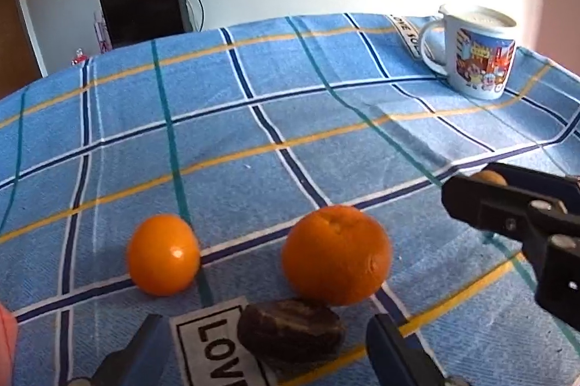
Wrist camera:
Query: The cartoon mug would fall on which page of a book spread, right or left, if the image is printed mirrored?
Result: left
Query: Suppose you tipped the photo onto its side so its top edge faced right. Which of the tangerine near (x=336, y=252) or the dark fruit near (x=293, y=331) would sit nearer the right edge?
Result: the tangerine
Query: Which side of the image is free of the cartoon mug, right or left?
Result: left
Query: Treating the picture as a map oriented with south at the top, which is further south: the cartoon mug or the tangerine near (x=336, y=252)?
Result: the cartoon mug
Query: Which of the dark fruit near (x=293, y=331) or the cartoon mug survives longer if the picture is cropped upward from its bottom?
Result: the cartoon mug
